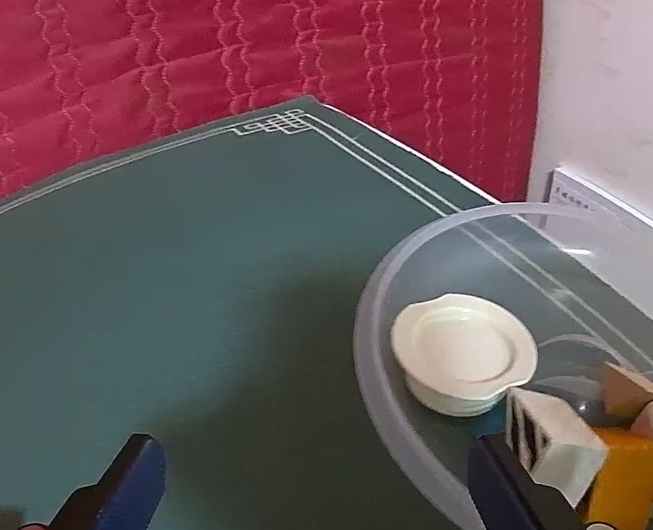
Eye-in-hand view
How far is pixel <467, 311> from me, looking through this camera (cm)?
21.8
I'm trying to figure out if the orange block @ <628, 482> or the white round lid @ <462, 350> is closer to the camera. Which?
orange block
I'm trying to figure out how much farther back the green table mat @ <163, 324> is than the white cube adapter @ <553, 447>. Any idea (cm)?
12.3
Which one is more in the foreground, pixel <159, 139> or pixel <351, 230>?
pixel <351, 230>
